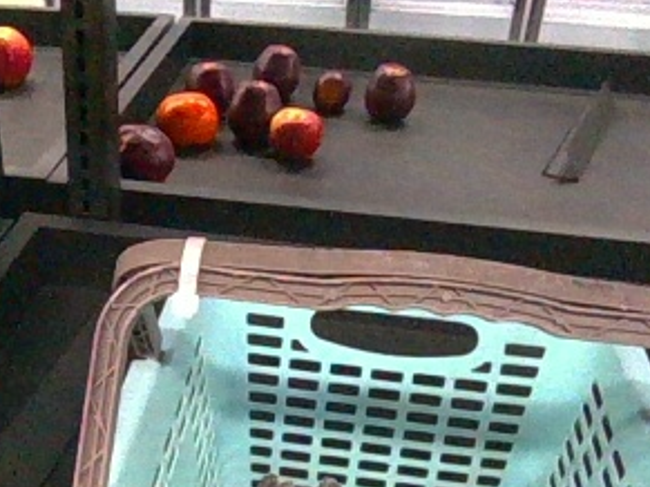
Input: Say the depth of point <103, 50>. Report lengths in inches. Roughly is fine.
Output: Close to 33 inches.
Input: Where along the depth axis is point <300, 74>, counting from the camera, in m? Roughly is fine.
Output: Point <300, 74> sits about 1.47 metres away.
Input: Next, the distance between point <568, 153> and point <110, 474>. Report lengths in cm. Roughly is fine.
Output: About 108 centimetres, straight-line.
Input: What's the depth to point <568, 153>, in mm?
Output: Roughly 1336 millimetres.
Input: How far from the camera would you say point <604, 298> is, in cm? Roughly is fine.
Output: I'd estimate 37 centimetres.
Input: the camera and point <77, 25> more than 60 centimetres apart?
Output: Yes.
